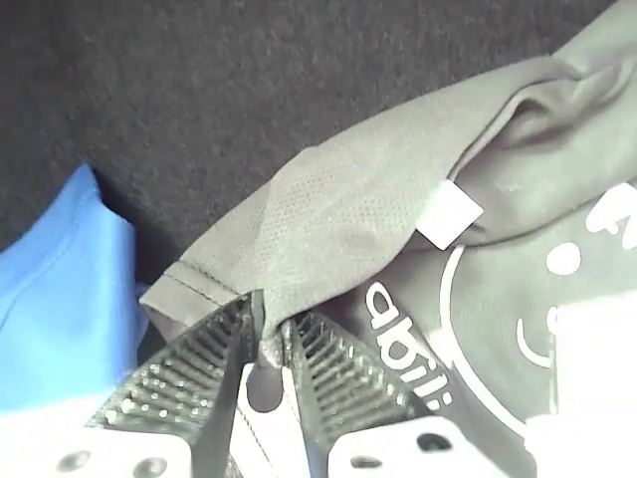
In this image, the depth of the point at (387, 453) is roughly 7.3 cm.
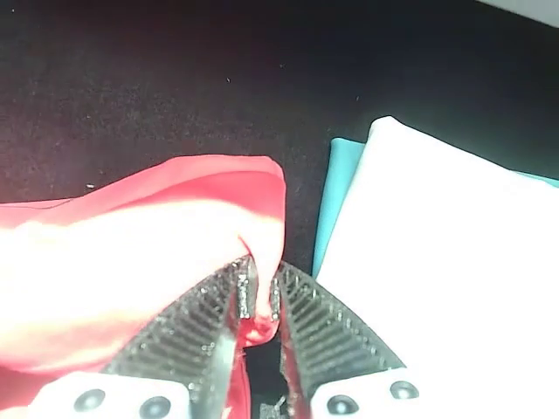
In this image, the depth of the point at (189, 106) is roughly 26.3 cm.
